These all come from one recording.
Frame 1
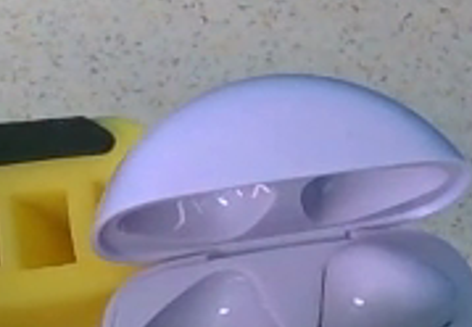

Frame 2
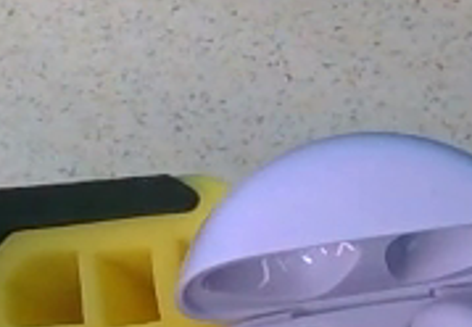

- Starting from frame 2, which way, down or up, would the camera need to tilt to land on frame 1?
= down
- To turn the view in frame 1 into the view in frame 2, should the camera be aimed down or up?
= up
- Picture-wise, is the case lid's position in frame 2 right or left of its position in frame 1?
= right
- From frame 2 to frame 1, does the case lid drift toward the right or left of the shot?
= left
